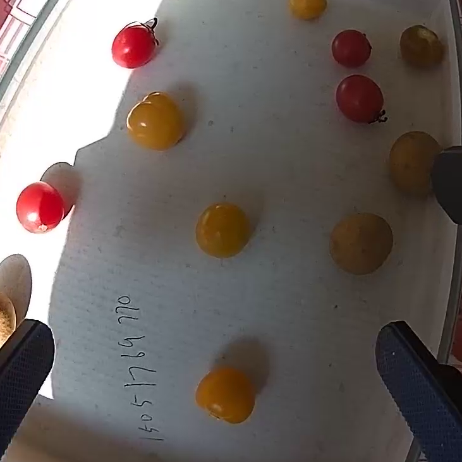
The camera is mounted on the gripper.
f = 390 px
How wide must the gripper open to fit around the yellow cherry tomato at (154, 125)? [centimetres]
2.3
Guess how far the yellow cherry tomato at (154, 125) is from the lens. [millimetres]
155
